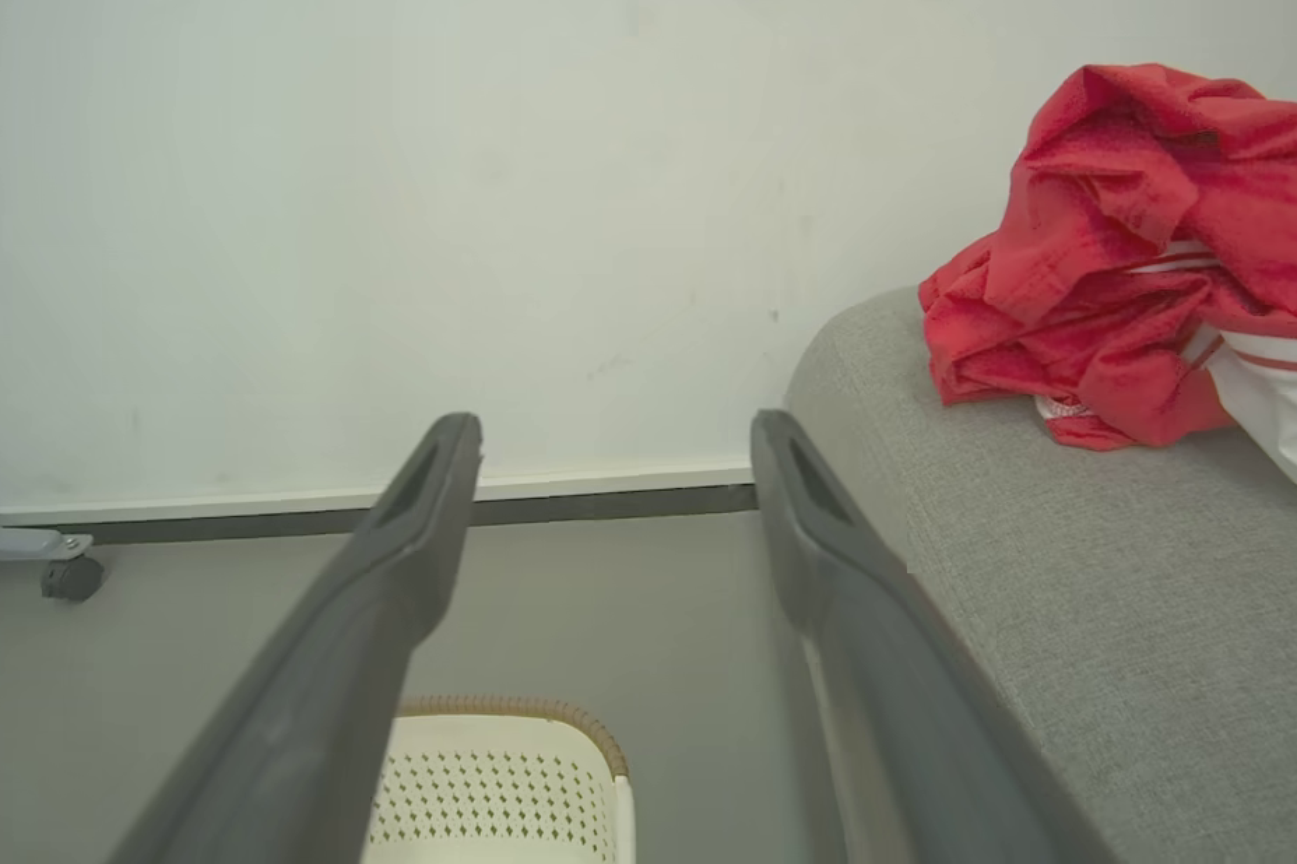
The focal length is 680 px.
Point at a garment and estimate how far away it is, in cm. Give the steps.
Pixel: (1213, 278)
Endpoints: (1204, 428), (1294, 103)
Size in pixels = sqrt((1294 - 1204)**2 + (428 - 103)**2) = 337 px
True size ~ 14.4 cm
Distance = focal length * true size / size in pixels = 680 * 14.4 / 337 = 29.1 cm
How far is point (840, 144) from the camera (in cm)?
60.0
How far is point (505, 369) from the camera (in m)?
0.737
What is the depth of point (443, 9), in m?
0.566
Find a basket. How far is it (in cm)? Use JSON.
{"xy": [505, 789], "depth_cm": 51.2}
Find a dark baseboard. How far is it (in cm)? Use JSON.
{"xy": [698, 498], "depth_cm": 80.0}
